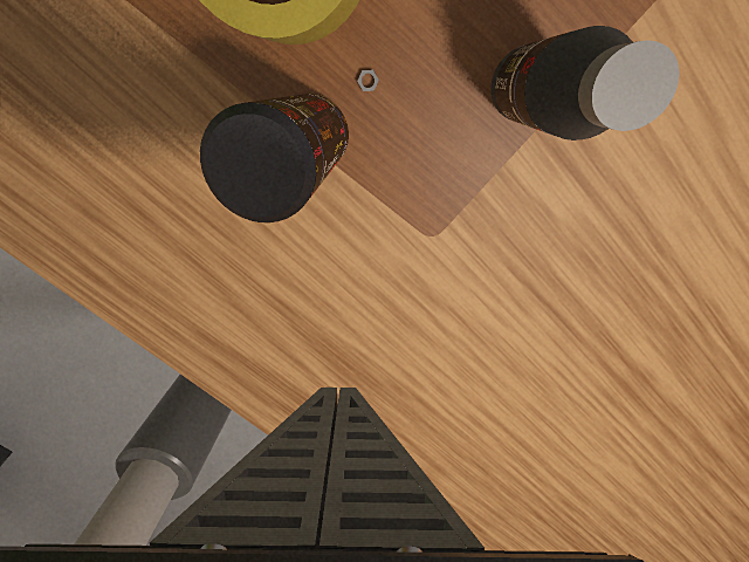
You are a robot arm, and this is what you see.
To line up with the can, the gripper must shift left.
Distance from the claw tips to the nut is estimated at 23.1 cm.
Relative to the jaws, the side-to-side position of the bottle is 9.2 cm to the right.
